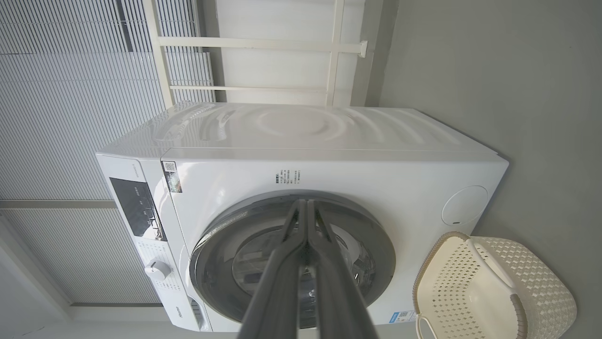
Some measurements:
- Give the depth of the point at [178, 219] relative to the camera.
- ~0.481 m
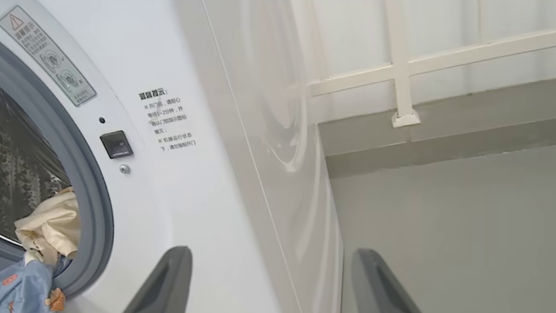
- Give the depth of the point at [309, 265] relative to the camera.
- ~0.515 m
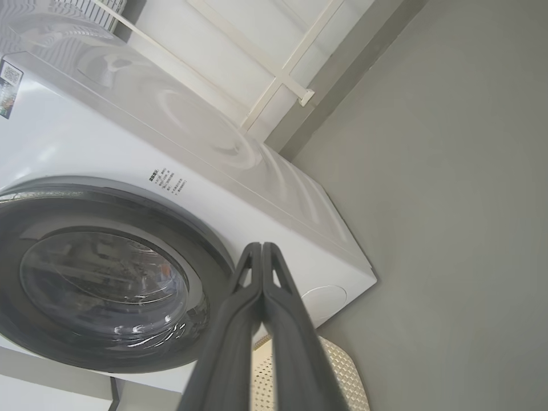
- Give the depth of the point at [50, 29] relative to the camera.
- ~0.442 m
